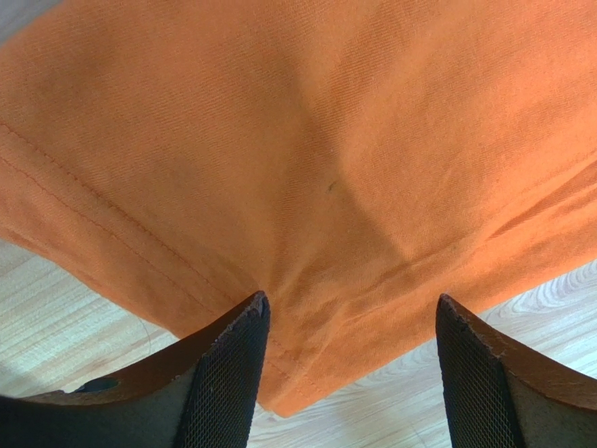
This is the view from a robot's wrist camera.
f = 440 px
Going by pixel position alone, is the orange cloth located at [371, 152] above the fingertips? yes
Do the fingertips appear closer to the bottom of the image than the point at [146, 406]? no
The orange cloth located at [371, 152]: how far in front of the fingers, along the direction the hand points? 0.9 in
